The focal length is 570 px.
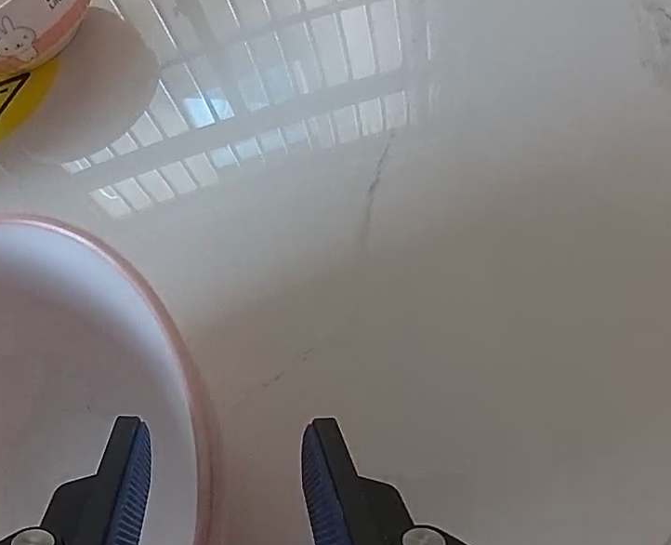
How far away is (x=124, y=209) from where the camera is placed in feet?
0.773

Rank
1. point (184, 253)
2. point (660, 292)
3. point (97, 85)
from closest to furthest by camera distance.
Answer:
point (660, 292) < point (184, 253) < point (97, 85)

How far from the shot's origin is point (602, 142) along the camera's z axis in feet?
0.719

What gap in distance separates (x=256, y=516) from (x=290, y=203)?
0.119 meters

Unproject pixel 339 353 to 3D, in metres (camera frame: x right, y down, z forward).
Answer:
(0.002, 0.028, 0.198)

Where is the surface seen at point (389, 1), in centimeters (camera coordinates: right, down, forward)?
(3.2, -13.6, 26.7)

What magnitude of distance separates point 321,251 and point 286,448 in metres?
0.074

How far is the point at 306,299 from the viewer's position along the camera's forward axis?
208mm

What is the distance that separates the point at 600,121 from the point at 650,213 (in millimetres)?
46

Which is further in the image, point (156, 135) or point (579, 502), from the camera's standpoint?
point (156, 135)

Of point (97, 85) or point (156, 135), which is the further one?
point (97, 85)

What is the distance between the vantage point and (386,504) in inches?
3.55

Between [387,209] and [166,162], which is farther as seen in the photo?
[166,162]

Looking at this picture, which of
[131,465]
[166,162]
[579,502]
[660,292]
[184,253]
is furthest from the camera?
[166,162]

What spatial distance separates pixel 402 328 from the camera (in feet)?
0.652

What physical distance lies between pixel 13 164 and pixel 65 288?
0.480ft

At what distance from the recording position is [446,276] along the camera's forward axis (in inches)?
8.06

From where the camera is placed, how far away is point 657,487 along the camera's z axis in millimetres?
164

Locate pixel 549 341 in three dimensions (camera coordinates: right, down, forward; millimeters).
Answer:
(76, 23, 190)

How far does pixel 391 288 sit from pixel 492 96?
0.327 feet

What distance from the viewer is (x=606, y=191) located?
210mm

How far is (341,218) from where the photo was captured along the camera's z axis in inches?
8.66
